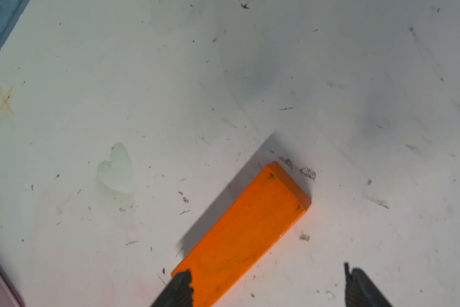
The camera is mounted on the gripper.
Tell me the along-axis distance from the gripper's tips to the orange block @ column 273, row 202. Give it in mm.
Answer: 45 mm from the fingertips.
